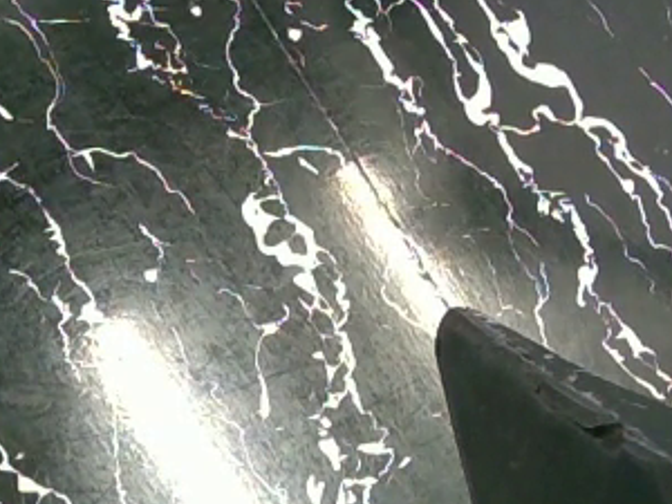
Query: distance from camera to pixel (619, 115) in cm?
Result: 48.3cm
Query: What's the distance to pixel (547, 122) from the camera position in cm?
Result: 46.5cm
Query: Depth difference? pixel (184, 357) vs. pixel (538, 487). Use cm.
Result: 25.8cm
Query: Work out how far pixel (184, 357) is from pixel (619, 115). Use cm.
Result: 26.7cm
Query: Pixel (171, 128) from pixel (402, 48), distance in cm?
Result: 12.7cm
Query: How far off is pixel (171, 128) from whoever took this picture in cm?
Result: 38.4cm
